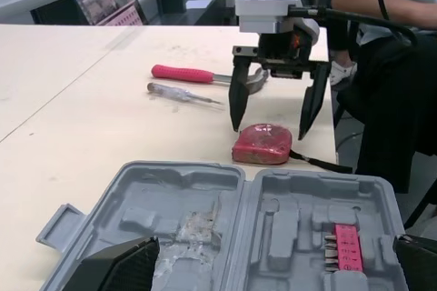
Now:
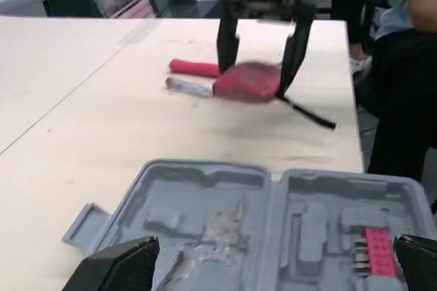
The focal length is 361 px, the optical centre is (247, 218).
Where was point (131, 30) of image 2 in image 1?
[116, 37]
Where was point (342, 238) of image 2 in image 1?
[312, 235]
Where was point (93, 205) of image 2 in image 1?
[68, 206]
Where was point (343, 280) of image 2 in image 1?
[313, 275]
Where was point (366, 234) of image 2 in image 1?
[336, 231]
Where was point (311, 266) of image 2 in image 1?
[281, 263]
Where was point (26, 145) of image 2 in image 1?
[7, 148]
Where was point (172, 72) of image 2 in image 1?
[154, 77]
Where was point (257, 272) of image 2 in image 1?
[228, 269]
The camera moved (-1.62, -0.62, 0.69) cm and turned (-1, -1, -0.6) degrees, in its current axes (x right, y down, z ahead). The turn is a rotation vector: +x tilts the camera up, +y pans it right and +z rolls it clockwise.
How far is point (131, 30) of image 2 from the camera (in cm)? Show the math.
In image 1: (116, 37)
Lens distortion: small
Without the rotation = (116, 37) rotated by (1, 1, 0.6) degrees = (124, 29)
Parallax in x = 124 - 131 = -7 px, too small to triangulate
Estimated depth ≈ 69.4 cm
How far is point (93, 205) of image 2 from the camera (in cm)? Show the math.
In image 1: (68, 206)
Lens distortion: small
Without the rotation = (68, 206) rotated by (1, 1, 0.6) degrees = (76, 198)
Parallax in x = 76 - 93 = -17 px
Pixels from centre = 76 - 247 = -171 px
Depth = (focal length × move right - pixels from centre × move ahead) / parallax = (361 × (-1.62) - (-171) × 0.69) / (-17) = (-584.82 - (-117.99)) / (-17) = -466.83 / (-17) = 27.5 cm
